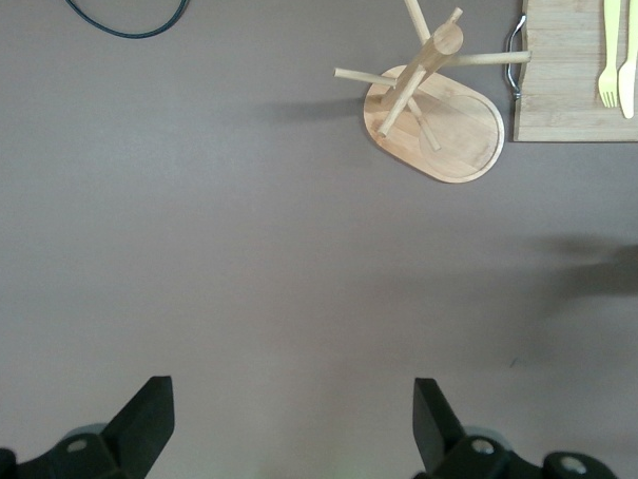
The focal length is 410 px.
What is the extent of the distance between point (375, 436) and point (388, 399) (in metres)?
0.072

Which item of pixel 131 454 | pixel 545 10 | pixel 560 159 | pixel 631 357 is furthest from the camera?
pixel 631 357

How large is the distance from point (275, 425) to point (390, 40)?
25.31 inches

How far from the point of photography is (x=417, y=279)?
0.654 metres

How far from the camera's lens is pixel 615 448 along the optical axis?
0.695 m

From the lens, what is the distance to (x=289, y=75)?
609mm

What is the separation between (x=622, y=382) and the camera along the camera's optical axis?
0.678 meters

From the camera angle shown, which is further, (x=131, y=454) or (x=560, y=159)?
(x=560, y=159)

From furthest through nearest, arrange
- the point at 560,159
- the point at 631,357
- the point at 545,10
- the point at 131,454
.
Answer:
the point at 631,357 → the point at 560,159 → the point at 545,10 → the point at 131,454

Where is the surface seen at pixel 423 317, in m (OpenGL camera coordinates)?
(0.170, -0.126, -0.663)

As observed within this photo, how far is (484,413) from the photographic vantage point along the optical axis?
0.688m

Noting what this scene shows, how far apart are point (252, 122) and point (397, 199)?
0.250 meters

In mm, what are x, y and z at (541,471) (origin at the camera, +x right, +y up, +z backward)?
(56, -58, -101)

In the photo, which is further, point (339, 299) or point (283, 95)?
point (339, 299)

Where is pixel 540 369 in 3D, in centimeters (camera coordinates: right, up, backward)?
(37.1, -21.8, -67.6)

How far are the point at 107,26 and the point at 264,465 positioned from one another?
747 mm

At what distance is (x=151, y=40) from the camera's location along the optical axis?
1.977ft

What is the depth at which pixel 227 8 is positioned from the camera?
0.596 m

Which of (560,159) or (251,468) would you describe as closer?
(560,159)

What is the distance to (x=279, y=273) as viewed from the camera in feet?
2.143

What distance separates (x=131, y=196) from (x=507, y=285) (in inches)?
24.16

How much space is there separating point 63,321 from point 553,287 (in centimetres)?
80.1

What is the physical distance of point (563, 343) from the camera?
669mm
